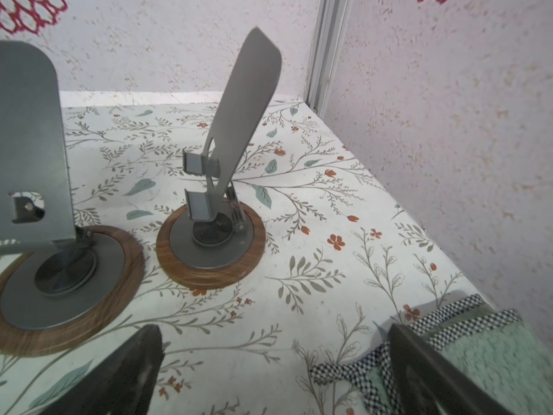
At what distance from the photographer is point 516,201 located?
227 mm

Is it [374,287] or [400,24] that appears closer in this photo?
[374,287]

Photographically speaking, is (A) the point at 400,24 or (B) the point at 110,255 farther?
(A) the point at 400,24

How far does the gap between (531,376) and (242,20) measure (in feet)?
1.666

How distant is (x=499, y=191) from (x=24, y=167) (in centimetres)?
37.3

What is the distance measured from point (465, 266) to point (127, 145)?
1.430 feet

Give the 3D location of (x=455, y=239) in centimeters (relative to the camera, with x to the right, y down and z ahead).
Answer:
(21.4, 3.6, 28.6)

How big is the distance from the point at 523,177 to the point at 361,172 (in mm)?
152

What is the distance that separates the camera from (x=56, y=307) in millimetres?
156

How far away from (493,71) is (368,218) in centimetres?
17.6

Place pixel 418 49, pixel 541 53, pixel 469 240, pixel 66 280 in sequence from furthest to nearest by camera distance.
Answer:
pixel 418 49 > pixel 469 240 > pixel 541 53 > pixel 66 280

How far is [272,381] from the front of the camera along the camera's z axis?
0.150 meters

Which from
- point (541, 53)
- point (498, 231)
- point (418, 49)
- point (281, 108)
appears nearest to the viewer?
point (541, 53)

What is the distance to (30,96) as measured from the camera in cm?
12.0

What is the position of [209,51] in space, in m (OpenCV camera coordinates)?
(-0.116, -0.251, 0.408)

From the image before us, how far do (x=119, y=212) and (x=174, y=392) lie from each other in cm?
15.9

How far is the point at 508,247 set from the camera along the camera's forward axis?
0.781ft

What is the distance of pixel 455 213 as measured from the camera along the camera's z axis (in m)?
0.282

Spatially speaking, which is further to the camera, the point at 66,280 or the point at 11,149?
the point at 66,280

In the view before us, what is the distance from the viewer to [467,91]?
25.2 cm

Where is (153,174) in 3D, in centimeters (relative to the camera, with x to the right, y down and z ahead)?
(-14.0, -3.6, 27.1)

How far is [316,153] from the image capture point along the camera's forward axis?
1.107 feet

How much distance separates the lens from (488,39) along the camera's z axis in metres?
0.229
